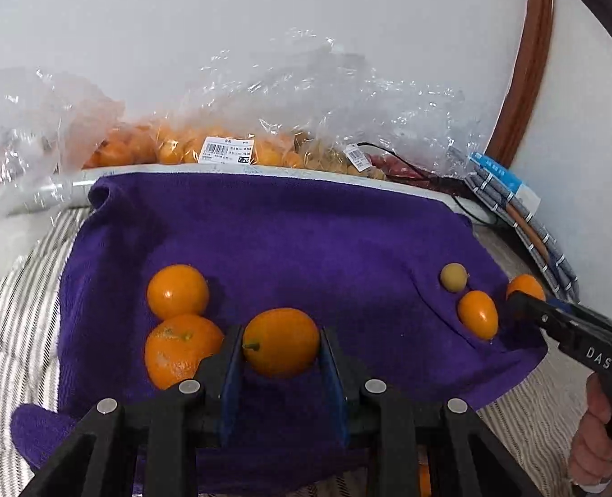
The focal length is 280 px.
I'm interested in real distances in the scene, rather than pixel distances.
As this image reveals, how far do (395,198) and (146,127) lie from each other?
11.80 inches

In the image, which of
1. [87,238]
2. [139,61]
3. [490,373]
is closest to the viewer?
[87,238]

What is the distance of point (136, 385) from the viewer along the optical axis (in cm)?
10.6

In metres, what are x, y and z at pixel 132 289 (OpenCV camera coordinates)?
(-0.106, 0.024, 0.145)

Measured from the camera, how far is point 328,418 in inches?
4.85

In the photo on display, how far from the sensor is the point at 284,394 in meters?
0.13

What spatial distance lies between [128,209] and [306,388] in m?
0.15

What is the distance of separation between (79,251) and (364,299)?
0.19 meters

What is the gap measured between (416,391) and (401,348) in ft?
0.10

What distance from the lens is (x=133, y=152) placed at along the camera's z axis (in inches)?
9.83

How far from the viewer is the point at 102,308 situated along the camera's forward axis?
111mm

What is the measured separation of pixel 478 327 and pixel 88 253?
26.8cm

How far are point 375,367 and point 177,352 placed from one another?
113 millimetres

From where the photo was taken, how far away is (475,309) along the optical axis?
18.3 centimetres

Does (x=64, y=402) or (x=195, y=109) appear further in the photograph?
(x=195, y=109)

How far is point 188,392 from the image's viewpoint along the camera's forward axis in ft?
0.22

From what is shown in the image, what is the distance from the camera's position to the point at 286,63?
0.31 meters

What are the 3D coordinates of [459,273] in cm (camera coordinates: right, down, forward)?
(13.5, 2.0, 21.6)

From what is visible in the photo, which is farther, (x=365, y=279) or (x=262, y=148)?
(x=262, y=148)

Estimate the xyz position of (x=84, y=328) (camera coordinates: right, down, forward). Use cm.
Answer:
(-10.1, 3.6, 9.4)

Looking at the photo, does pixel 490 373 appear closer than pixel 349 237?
Yes

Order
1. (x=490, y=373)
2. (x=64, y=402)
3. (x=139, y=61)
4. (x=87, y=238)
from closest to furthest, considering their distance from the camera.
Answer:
(x=64, y=402) → (x=87, y=238) → (x=490, y=373) → (x=139, y=61)

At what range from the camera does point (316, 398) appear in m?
0.13
